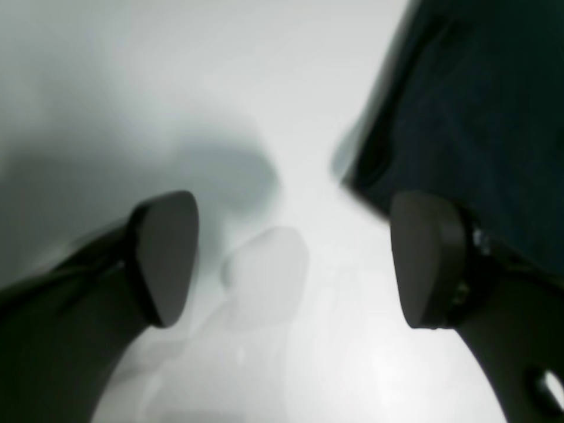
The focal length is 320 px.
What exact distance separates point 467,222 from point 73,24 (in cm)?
17.9

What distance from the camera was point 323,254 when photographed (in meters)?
0.164

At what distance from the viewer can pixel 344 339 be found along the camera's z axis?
0.161m

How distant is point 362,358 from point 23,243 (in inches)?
6.34

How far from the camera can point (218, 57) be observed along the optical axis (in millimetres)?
163

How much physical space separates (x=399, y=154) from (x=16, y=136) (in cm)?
18.4

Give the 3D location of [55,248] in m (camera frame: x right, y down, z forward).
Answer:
(-0.093, 0.015, 0.135)

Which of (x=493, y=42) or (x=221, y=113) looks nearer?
(x=221, y=113)

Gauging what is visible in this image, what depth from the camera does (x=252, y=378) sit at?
15.0cm

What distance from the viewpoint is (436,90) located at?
198 millimetres

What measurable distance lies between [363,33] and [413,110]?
0.055 metres

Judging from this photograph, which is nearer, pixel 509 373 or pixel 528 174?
pixel 509 373

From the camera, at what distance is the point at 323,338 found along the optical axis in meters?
0.159

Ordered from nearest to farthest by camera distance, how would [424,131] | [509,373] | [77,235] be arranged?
[509,373]
[77,235]
[424,131]

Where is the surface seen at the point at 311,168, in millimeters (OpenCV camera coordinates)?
(16, -23, 168)

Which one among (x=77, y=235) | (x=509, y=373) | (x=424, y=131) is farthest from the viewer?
(x=424, y=131)

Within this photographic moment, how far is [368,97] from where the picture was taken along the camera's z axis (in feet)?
0.599

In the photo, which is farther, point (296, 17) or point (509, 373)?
point (296, 17)

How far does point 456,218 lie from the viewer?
0.072 metres

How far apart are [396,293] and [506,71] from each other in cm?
18.2

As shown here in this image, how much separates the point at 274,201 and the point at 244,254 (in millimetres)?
30

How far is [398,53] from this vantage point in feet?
0.635

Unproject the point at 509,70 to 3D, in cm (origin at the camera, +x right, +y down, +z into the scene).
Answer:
(16.4, -10.2, 22.1)
